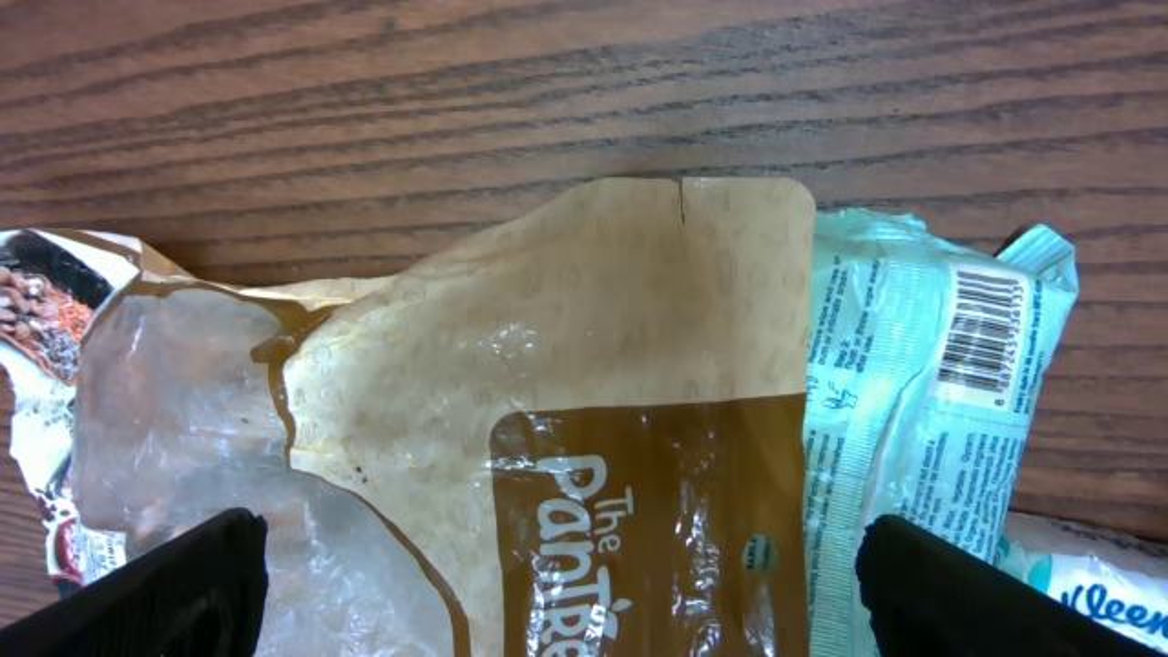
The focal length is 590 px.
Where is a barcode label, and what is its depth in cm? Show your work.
Position in the image: (991, 291)
Endpoints: (973, 403), (993, 270)
Apparent span = sqrt((993 - 973)^2 + (403 - 270)^2) = 134 px
Real span: about 2.8 cm
Depth = focal length * real span / apparent span = 590 * 2.8 / 134 = 12.3 cm
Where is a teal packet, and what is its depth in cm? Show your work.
Position in the image: (938, 318)
Endpoints: (804, 431), (1025, 443)
Apparent span = sqrt((1025 - 804)^2 + (443 - 431)^2) = 221 px
Real span: about 4.4 cm
Depth = focal length * real span / apparent span = 590 * 4.4 / 221 = 11.7 cm
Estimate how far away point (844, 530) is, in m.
0.128
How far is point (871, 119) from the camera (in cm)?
13.9
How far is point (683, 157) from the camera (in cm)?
14.7
